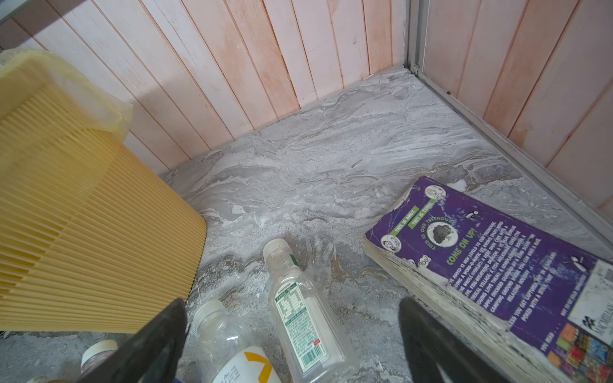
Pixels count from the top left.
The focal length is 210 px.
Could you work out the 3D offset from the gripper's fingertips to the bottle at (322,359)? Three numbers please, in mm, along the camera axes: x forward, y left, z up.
(94, -28, -92)
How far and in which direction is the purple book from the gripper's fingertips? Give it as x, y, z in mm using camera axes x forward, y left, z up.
(100, -223, -29)
